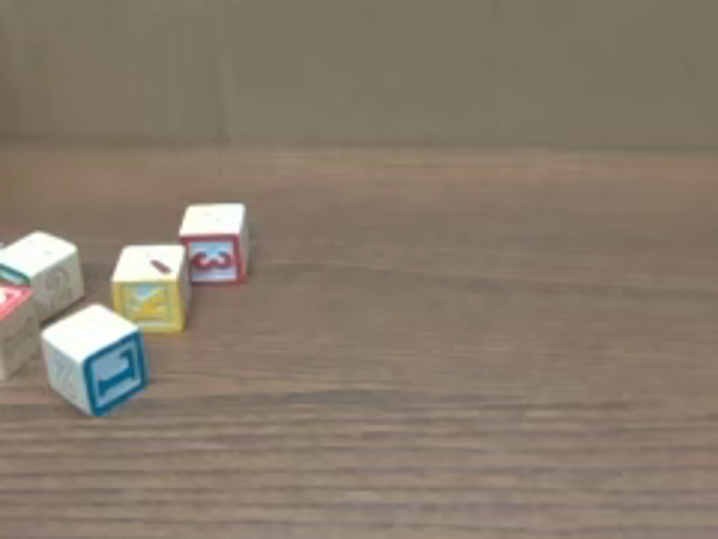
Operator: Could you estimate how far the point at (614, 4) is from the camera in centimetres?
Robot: approximately 56.6 cm
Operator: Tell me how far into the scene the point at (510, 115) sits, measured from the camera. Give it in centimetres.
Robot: approximately 61.1 cm
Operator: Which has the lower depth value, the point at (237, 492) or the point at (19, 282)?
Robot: the point at (237, 492)
